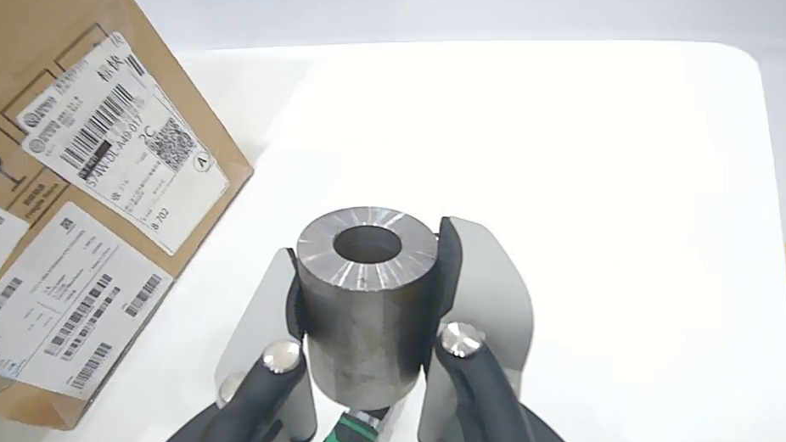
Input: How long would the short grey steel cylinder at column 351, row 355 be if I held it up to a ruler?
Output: Approximately 0.06 m.
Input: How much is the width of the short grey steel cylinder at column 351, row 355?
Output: Approximately 0.03 m.
